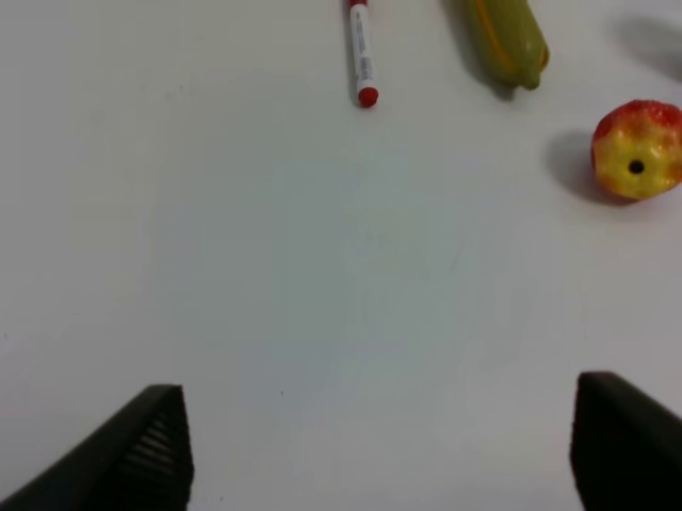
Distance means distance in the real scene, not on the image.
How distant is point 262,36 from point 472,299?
296mm

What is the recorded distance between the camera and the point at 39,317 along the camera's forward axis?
0.400 meters

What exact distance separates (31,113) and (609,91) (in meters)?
0.464

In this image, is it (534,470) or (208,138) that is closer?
(534,470)

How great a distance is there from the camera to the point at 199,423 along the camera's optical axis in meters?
0.372

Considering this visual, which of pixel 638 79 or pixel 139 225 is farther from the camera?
pixel 638 79

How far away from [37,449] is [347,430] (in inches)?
6.74

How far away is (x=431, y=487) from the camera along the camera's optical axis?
1.197 feet

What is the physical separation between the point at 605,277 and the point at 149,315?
30.7 centimetres

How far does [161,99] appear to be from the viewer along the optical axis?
1.666 ft

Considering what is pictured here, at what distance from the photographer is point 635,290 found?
1.472ft

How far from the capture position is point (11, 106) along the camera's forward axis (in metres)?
0.492

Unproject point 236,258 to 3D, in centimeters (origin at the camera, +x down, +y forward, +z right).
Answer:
(-0.1, 43.4, -7.5)

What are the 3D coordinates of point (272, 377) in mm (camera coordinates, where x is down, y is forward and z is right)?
(71, 390, -45)

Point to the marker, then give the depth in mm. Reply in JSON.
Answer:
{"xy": [362, 54], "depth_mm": 548}

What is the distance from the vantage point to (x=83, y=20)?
1.811 ft

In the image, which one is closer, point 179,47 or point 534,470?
point 534,470

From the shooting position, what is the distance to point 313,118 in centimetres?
50.9
